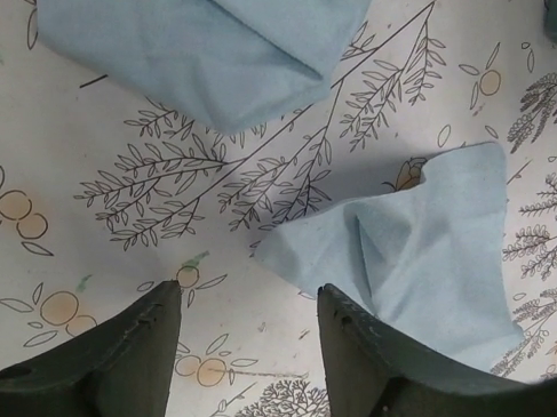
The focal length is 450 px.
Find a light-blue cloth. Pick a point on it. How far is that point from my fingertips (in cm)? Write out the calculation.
Where the fingertips would meet: pixel (247, 292), depth ≈ 14.9 cm
Light-blue cloth: pixel (235, 41), depth ≈ 12.5 cm
Forward = object depth − fingertip depth = 12.5 − 14.9 = -2.4 cm
Right of the fingertips ≈ -0.3 cm
Down from the fingertips ≈ -7.4 cm
Total distance = √(forward² + right² + down²) = √((-2.4)² + (-0.3)² + (-7.4)²) = 7.8 cm
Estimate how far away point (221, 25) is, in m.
0.123
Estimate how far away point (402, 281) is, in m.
0.168
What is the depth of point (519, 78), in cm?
16.8
